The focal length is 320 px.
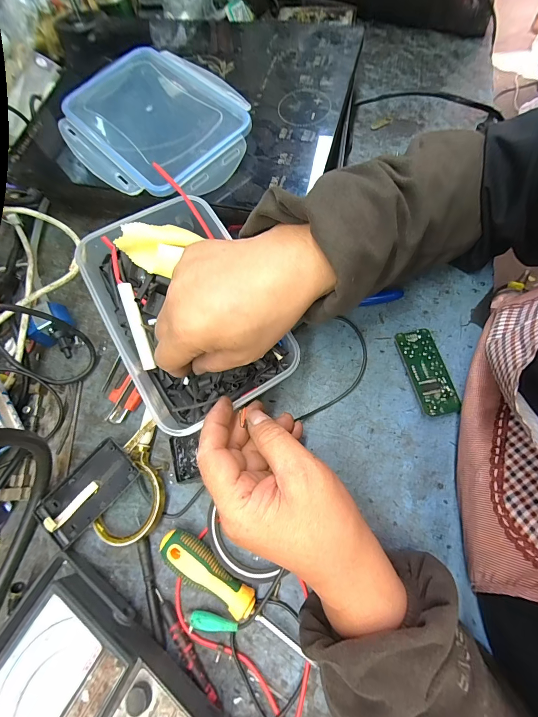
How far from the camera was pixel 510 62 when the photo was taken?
5.442 feet

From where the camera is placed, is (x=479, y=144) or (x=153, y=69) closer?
(x=479, y=144)

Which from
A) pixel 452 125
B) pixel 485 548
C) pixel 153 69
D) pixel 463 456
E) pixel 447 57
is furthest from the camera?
pixel 447 57

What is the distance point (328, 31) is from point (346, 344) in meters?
0.40

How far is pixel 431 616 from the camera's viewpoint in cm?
17.9

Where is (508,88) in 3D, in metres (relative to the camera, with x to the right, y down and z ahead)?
(1.166, -1.316, 1.568)

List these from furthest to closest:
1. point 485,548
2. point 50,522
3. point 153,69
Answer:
point 153,69, point 50,522, point 485,548

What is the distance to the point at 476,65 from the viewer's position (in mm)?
455

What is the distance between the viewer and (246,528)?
19.0 cm

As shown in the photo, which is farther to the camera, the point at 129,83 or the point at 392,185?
the point at 129,83

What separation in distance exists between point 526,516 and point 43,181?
1.740 feet

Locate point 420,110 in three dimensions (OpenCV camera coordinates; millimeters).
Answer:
(203, -332, 432)

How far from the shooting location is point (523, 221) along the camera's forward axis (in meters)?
0.26

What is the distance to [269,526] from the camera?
190 millimetres

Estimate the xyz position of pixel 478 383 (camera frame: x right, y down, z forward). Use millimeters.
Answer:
(173, 21, 266)

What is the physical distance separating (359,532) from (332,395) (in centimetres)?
13.8

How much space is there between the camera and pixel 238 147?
12.45 inches

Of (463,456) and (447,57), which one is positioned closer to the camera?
(463,456)

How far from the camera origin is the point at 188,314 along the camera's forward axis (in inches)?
8.33

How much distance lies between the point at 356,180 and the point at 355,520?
0.23m

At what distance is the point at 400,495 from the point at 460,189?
261mm

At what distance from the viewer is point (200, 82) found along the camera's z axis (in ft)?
1.15

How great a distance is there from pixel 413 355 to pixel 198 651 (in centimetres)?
31.6
